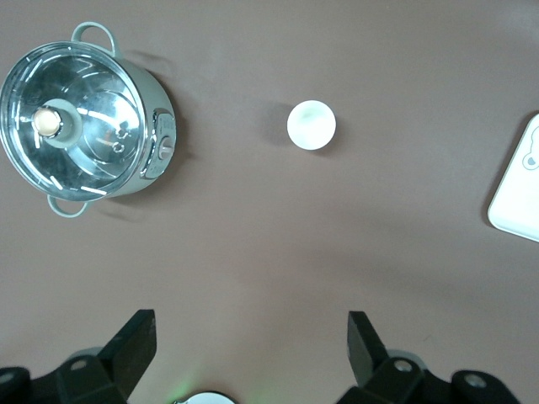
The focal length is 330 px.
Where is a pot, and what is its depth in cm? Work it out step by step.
Location: (98, 155)
Endpoints: (11, 160), (157, 81)
Span in pixels = √((157 − 11)² + (160 − 81)²) = 166 px
True span ≈ 26.6 cm
Depth = focal length × true span ÷ span in pixels = 330 × 26.6 ÷ 166 = 52.9 cm
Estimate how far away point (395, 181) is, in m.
0.61
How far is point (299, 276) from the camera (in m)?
0.65
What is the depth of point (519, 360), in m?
0.65
